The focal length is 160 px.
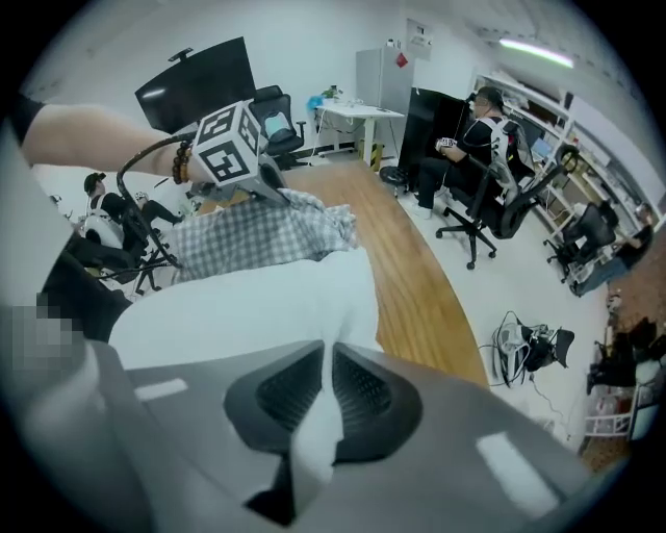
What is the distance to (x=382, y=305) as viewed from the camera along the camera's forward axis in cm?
28.5

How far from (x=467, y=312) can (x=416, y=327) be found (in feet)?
3.79

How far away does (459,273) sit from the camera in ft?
3.74

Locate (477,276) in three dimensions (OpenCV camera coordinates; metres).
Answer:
(1.287, 0.100, 1.133)

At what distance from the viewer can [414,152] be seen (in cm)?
121.5

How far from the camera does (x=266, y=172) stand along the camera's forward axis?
286 mm

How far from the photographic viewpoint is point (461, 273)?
1141 millimetres

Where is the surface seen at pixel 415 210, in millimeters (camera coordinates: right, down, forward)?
(821, -543, 1435)

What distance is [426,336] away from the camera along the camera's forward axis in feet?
0.83

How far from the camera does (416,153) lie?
1208 mm

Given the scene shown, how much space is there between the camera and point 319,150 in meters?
2.00

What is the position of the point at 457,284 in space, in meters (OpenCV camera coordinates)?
(1.001, 0.158, 1.088)

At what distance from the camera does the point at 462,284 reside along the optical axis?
1090 mm
